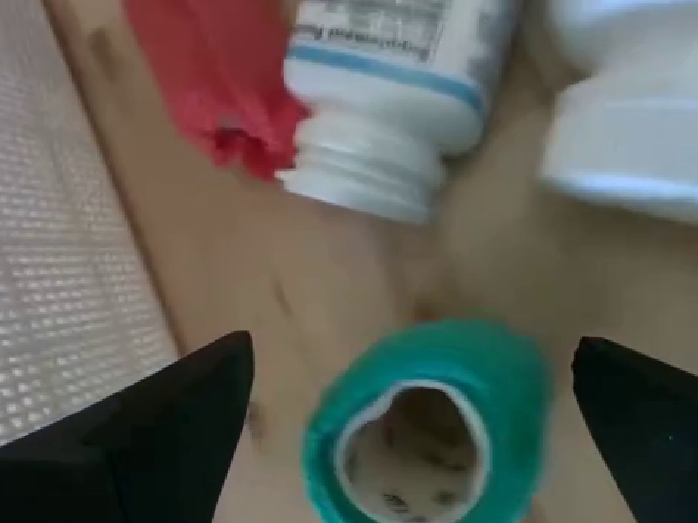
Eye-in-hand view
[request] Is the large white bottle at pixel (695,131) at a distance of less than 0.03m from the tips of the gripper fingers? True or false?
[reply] false
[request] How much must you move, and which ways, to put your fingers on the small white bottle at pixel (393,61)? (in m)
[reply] left: 0.005m, up: 0.064m, forward: 0.030m
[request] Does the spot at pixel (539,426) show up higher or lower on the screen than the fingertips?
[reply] lower
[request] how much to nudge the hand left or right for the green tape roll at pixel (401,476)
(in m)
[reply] left: 0.003m
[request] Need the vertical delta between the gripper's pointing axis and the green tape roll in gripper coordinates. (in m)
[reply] down: 0.026m
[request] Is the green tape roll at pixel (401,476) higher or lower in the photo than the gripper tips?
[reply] lower
